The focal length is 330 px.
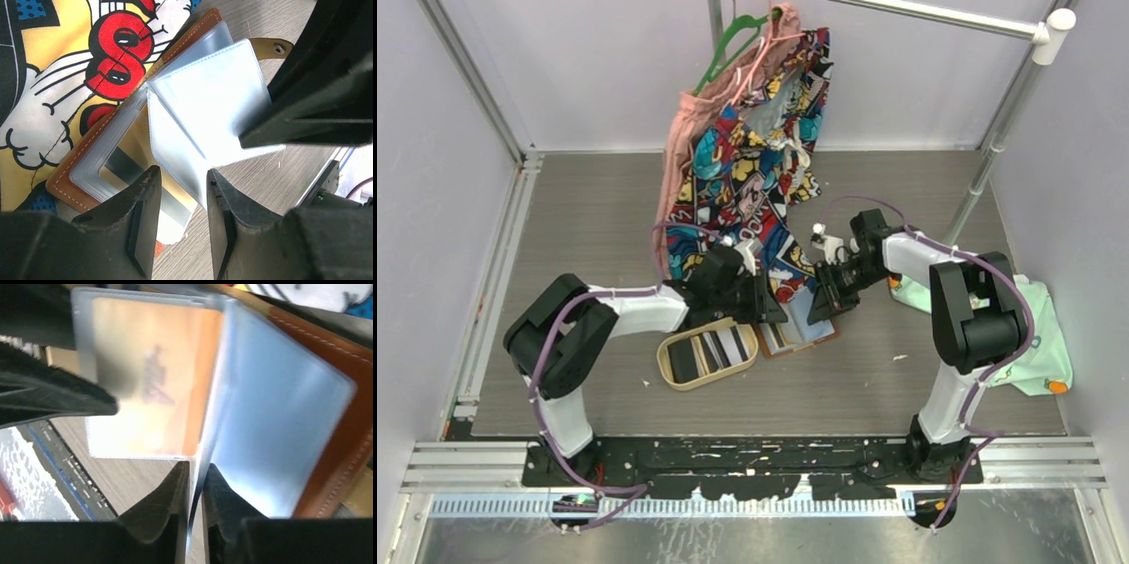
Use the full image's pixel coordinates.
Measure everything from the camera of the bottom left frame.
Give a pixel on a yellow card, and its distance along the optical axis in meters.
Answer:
(148, 387), 0.154 meters

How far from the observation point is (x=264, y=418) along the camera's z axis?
0.445 feet

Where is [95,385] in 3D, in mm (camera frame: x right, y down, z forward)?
(-38, -16, 138)

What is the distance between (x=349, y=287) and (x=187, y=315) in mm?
61

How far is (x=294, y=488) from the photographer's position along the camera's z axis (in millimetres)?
137

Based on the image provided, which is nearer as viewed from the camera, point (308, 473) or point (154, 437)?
point (308, 473)

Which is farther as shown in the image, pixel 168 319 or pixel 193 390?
pixel 193 390

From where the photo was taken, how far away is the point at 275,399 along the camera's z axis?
0.129 meters

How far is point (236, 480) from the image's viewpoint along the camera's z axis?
0.159 meters

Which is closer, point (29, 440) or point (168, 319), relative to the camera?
point (168, 319)

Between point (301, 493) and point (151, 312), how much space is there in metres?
0.099

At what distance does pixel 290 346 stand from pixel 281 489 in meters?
0.063

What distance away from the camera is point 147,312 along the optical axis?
5.20 inches

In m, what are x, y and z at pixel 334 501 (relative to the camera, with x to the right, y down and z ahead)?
(0.062, 0.032, 0.133)

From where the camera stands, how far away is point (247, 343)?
134 mm

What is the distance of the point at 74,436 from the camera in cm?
33.8

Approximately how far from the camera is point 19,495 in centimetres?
67.5

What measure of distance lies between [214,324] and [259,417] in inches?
1.71
